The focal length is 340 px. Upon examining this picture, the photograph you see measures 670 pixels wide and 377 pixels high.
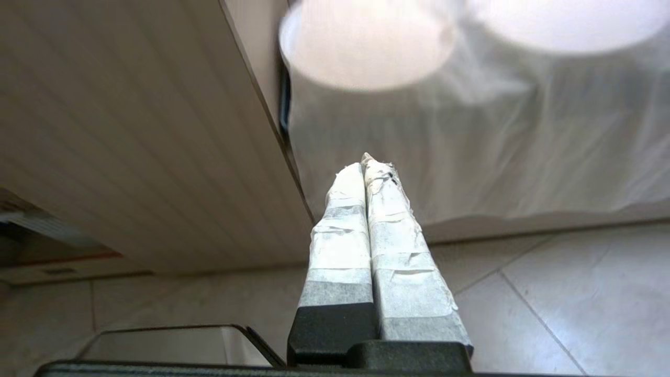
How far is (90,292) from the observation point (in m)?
0.860

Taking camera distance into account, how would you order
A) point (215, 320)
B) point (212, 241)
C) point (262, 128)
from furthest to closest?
point (215, 320), point (212, 241), point (262, 128)

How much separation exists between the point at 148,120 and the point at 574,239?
88.1 cm

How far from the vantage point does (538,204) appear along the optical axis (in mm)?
585

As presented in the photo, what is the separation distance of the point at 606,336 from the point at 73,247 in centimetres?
121.1

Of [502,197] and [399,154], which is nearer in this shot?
[399,154]

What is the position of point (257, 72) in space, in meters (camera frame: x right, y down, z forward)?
(-0.088, -0.130, 0.367)

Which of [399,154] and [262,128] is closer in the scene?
[262,128]

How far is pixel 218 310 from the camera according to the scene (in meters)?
0.793

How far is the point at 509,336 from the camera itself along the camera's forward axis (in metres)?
0.678

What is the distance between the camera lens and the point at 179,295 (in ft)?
2.712

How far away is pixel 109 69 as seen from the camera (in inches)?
13.00

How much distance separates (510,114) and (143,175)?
1.684ft

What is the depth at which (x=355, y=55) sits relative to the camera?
446mm

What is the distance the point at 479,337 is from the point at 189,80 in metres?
0.702

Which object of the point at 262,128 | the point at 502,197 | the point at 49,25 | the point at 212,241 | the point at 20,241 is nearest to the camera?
the point at 49,25

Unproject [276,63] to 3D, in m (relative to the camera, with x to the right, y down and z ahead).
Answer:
(-0.085, -0.177, 0.463)

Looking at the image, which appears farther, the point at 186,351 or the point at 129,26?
the point at 186,351

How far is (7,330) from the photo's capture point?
0.828m

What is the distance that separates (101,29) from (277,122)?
0.201m

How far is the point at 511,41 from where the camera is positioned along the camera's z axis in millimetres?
427

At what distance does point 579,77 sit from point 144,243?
77.2 cm

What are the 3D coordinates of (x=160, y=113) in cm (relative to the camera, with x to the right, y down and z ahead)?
(-20.4, -8.9, 38.3)
